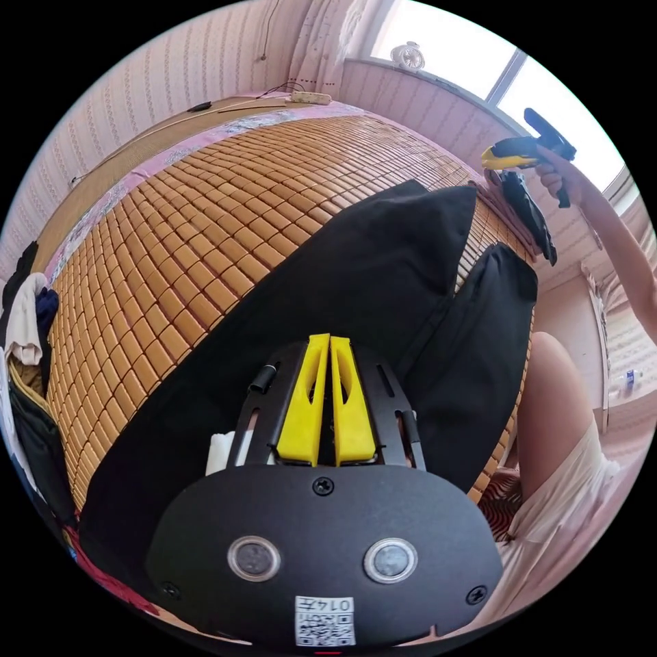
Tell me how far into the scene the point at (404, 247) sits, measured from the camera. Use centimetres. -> Around 23.2 cm
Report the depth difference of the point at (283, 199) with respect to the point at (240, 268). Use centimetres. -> Around 3.8 cm
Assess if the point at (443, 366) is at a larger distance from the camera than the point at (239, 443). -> Yes
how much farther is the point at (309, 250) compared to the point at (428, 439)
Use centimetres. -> Around 4.3 cm
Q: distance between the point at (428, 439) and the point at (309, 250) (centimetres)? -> Around 24.5 cm
